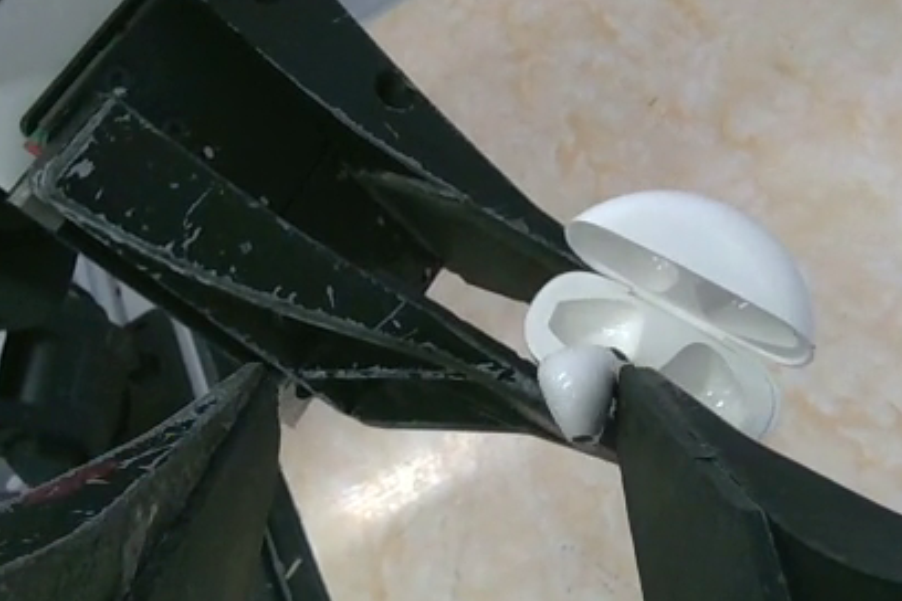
If this image loads line by line from the top down, which of the white earbud at (575, 376) or the lid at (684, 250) appears on screen first?
[A] the white earbud
[B] the lid
Answer: B
Scanning the photo from top to bottom, which of the lid or the white earbud at (575, 376) would you reach last?
[A] the white earbud
[B] the lid
Answer: A
